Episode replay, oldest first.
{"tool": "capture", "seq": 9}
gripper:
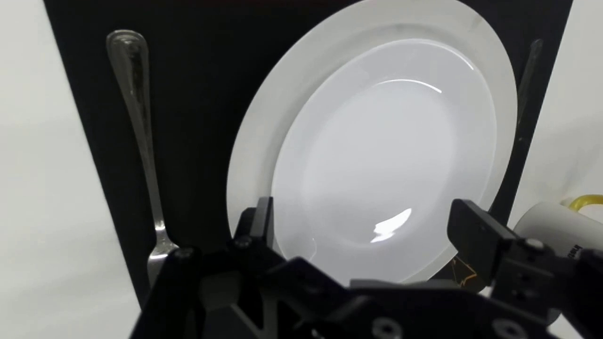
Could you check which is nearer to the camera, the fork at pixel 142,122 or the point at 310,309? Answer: the point at 310,309
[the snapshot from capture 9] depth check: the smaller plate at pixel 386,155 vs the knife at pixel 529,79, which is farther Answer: the knife
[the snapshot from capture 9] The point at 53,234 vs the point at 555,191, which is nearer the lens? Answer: the point at 53,234
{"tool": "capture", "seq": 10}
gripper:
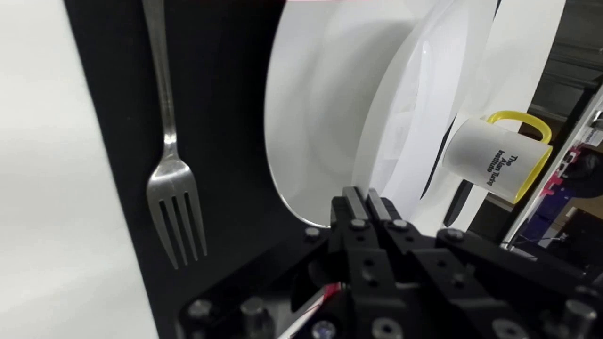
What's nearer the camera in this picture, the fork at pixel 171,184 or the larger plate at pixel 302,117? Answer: the fork
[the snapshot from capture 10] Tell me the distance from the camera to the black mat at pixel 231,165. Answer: approximately 18.8 cm
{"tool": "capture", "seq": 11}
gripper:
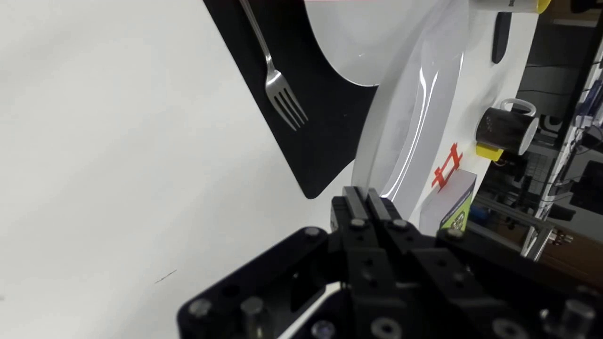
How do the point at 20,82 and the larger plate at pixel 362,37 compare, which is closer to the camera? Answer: the point at 20,82
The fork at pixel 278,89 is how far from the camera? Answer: approximately 29.8 cm
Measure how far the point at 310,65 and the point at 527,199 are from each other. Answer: approximately 402.2 cm
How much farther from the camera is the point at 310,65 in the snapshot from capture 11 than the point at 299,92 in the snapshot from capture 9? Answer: 13.3 cm
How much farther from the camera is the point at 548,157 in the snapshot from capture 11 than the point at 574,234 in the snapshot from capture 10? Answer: 44.2 cm
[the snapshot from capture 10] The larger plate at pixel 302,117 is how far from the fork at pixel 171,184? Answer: approximately 8.1 cm
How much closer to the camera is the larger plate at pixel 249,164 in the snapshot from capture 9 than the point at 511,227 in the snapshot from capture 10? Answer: 185.9 cm
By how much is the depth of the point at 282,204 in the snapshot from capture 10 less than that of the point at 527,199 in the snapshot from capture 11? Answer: 322.7 cm
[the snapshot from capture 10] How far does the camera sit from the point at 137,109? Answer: approximately 13.9 cm
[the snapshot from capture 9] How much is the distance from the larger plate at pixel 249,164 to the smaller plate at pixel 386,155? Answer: approximately 10.9 cm
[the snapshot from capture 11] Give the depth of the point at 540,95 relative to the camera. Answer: approximately 228.7 cm
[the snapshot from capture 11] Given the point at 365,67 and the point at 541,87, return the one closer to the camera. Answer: the point at 365,67
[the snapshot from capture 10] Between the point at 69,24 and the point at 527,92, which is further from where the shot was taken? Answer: the point at 527,92
